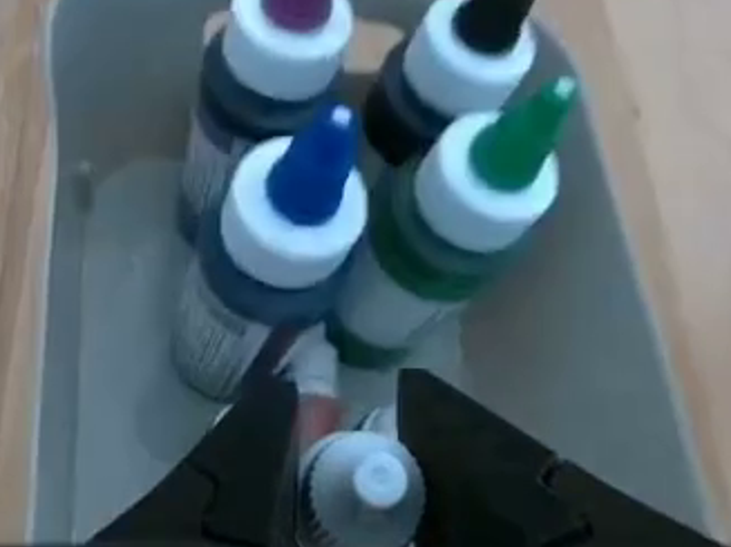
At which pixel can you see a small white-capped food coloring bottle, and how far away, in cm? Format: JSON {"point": [354, 498], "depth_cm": 8}
